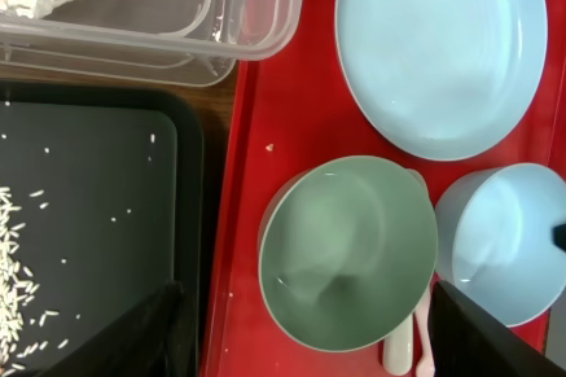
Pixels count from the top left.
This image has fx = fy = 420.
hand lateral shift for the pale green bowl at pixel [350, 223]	2.8 cm to the right
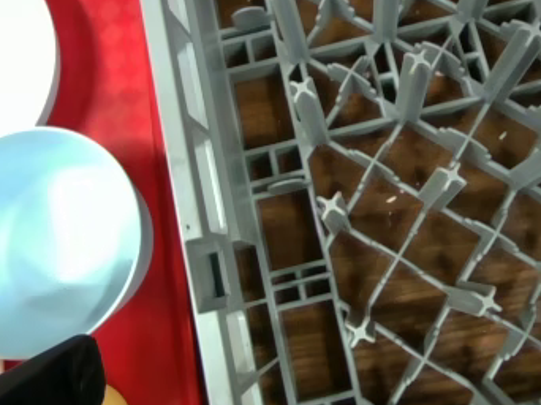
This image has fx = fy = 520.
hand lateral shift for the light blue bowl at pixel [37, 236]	18.5 cm to the left
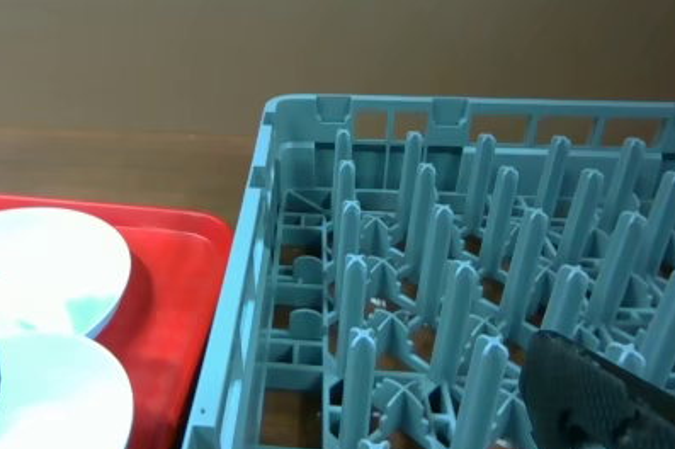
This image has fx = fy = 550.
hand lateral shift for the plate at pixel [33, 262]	17.5 cm to the left
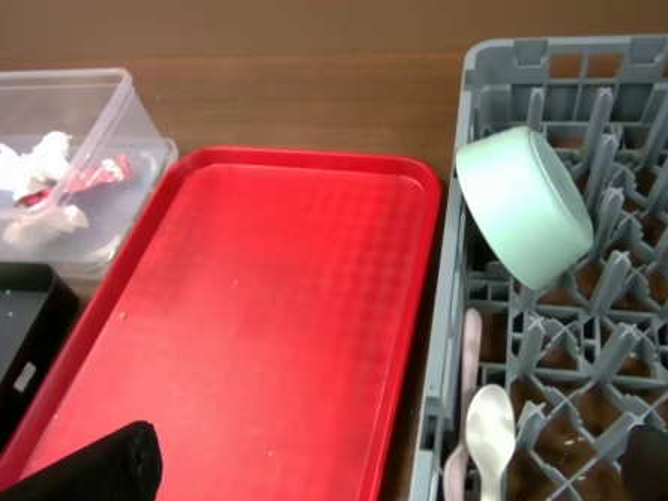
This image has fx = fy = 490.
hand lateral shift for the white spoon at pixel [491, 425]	6.3 cm to the right
